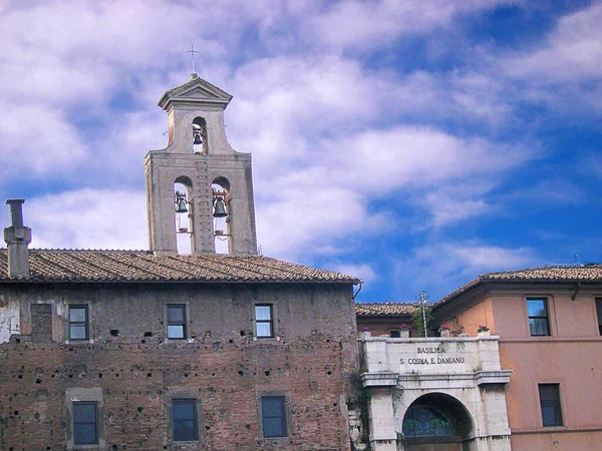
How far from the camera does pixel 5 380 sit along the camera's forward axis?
40.1 metres

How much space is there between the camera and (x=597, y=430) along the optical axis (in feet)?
149

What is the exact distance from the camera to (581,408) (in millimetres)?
45531

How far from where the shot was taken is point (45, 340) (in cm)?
4091

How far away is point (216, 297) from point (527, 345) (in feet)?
36.1

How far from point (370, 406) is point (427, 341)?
3.23m

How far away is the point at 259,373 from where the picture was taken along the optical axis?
1689 inches

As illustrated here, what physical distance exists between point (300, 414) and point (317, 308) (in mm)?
3689

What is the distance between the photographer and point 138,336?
1654 inches

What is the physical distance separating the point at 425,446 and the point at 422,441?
20 centimetres

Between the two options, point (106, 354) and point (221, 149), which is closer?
point (106, 354)

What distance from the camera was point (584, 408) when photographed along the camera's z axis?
45.6 m

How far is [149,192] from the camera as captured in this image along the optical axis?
159 ft

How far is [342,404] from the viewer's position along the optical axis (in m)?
43.5

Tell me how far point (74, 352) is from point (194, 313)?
4109mm

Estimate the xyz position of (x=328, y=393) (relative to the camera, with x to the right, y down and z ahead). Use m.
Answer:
(0.91, 5.52, 43.44)

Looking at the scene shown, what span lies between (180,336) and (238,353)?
6.47 feet

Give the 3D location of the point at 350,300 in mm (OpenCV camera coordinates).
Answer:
(1686, 2537, 44844)

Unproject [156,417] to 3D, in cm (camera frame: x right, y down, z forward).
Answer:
(-453, 600, 4128)
